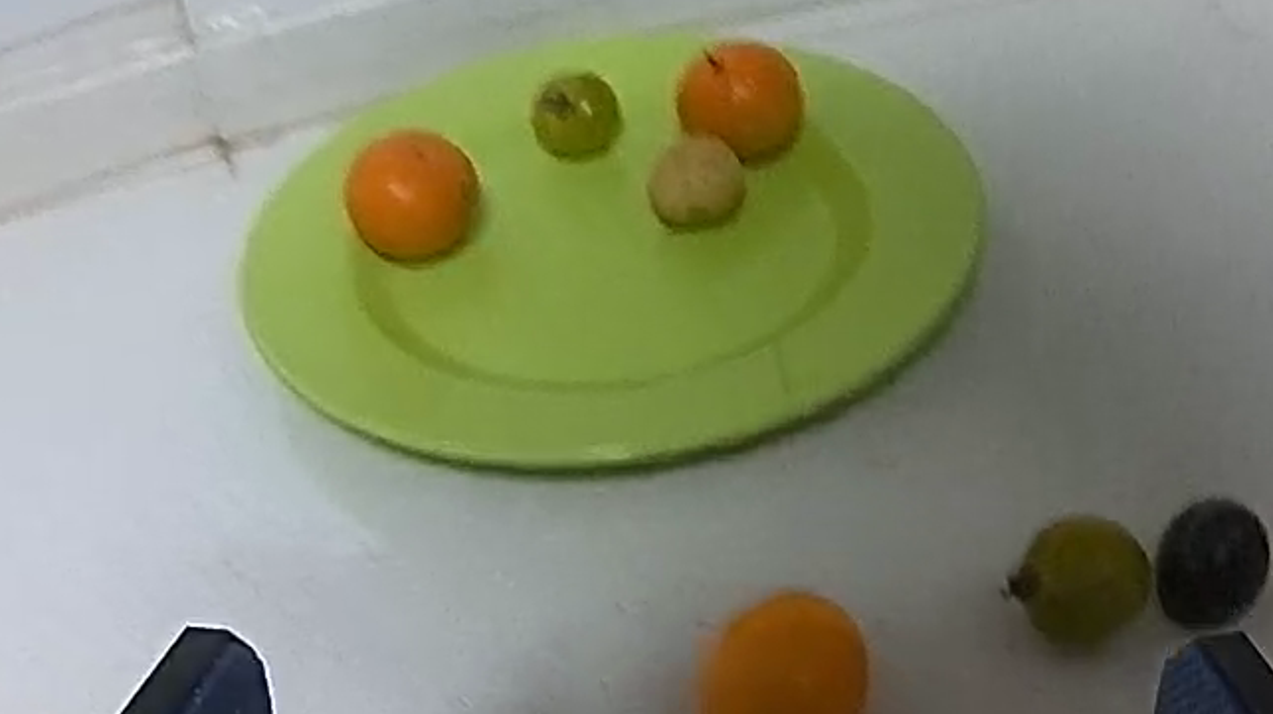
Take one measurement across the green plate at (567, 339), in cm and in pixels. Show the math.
Real size ≈ 21.2 cm
Edges: (241, 308), (980, 198)
Apparent size = √((980 - 241)² + (308 - 198)²) = 747 px
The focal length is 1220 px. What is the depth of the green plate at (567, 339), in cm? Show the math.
Depth = focal length · real size / apparent size = 1220 · 21.2 / 747 = 34.6 cm
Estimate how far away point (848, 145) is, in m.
0.384
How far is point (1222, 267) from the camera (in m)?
0.344
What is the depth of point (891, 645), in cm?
24.6
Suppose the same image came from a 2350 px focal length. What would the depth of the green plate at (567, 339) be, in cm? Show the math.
Depth = focal length · real size / apparent size = 2350 · 21.2 / 747 = 66.7 cm
